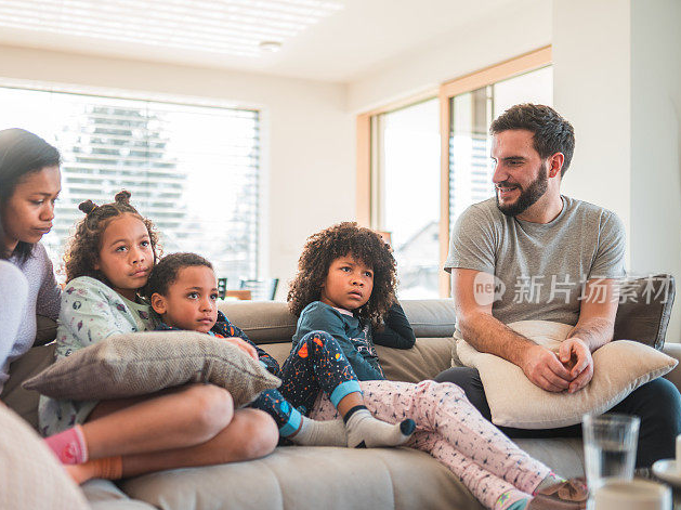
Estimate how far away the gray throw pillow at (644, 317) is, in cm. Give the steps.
Opposite edges: (664, 273), (647, 345)
True size: about 21.5 cm
Size in the image = sqrt((664 - 647)^2 + (345 - 273)^2) = 74 px
Focal length: about 700 px
Distance = focal length * true size / size in the image = 700 * 21.5 / 74 = 203.4 cm
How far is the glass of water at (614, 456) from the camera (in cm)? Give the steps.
Opposite edges: (585, 415), (589, 509)
True size: about 13.2 cm
Size in the image = sqrt((589 - 585)^2 + (509 - 415)^2) = 94 px
Distance = focal length * true size / size in the image = 700 * 13.2 / 94 = 98.3 cm
